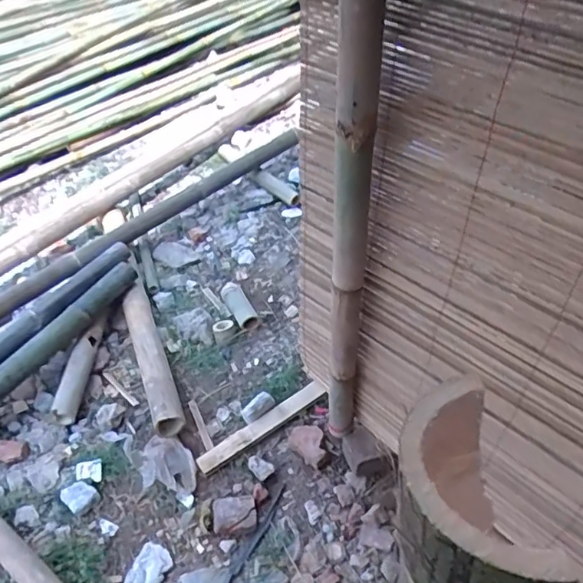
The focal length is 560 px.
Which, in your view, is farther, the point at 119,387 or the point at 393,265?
the point at 119,387

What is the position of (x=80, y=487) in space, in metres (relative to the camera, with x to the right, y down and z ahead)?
(-0.558, 0.518, 1.483)

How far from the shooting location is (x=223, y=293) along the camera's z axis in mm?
1998

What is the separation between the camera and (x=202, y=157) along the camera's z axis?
106.62 inches

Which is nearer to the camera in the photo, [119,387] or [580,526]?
[580,526]

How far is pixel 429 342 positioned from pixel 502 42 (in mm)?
594

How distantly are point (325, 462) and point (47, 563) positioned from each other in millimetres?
731

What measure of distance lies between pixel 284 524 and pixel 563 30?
123.3cm

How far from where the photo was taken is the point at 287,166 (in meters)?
2.630

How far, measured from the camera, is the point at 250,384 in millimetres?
1735

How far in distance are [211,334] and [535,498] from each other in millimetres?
1085

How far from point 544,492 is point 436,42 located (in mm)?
886

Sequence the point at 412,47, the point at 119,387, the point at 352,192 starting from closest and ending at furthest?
the point at 412,47 → the point at 352,192 → the point at 119,387

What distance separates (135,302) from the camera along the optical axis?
1.849 m

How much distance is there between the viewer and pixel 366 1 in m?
0.785

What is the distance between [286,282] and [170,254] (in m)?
0.473

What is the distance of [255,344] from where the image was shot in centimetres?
185.1

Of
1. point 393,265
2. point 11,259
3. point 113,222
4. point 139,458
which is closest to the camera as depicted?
point 393,265

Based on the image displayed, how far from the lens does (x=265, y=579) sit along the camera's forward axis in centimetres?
132.1

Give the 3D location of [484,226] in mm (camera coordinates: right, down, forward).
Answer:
(321, -108, 935)

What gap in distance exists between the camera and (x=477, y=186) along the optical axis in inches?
35.23

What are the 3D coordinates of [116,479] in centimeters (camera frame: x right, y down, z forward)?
(-47.7, 51.5, 153.4)

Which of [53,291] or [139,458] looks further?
[53,291]
